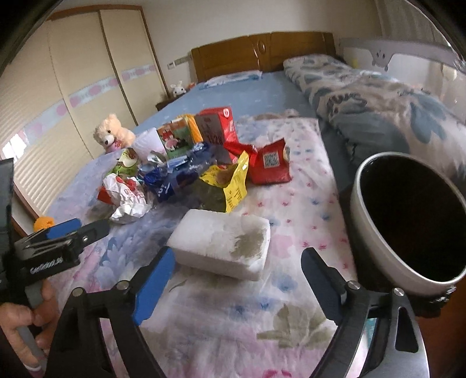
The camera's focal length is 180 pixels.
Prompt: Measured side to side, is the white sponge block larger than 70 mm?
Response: no

